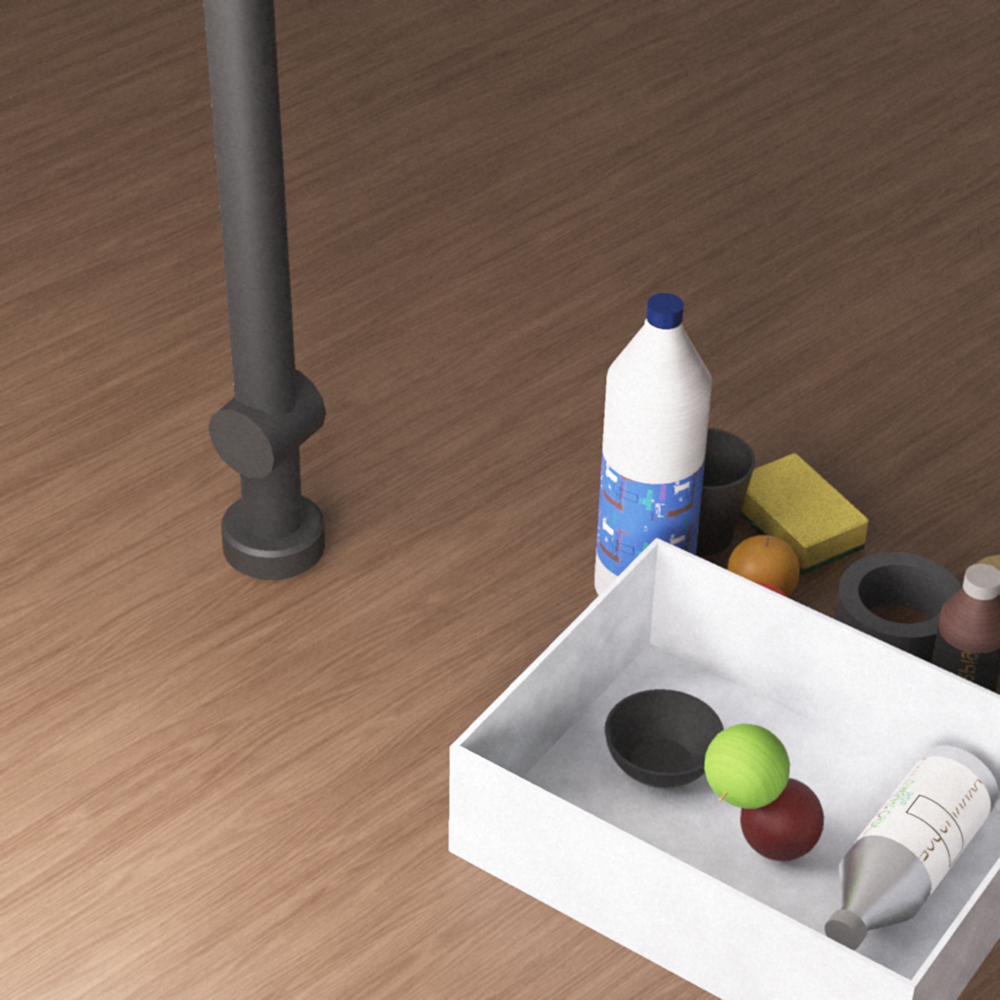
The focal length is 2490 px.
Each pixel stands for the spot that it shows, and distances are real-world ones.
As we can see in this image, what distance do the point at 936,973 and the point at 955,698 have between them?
27.7cm

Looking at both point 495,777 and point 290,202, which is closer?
point 495,777

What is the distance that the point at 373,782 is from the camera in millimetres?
2052

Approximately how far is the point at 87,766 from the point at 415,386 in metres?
0.58

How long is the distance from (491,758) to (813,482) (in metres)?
0.49

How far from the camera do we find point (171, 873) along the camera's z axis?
6.474 ft

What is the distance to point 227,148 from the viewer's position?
196.8 cm

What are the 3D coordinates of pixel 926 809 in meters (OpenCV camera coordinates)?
(0.333, 0.241, 1.944)

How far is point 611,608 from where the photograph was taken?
207.4 centimetres

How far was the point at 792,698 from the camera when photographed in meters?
2.11

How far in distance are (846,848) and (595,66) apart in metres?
1.23

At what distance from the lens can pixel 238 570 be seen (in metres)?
2.24

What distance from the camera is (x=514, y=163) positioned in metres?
2.77

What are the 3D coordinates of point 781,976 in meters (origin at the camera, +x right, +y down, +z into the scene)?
(0.207, 0.350, 1.833)

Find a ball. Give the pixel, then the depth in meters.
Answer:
[785, 823], 1.949 meters

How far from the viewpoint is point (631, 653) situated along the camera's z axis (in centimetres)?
215.3

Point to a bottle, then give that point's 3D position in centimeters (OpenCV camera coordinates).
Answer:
(972,629), at (38.8, 10.6, 204.5)

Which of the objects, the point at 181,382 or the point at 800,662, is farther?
the point at 181,382
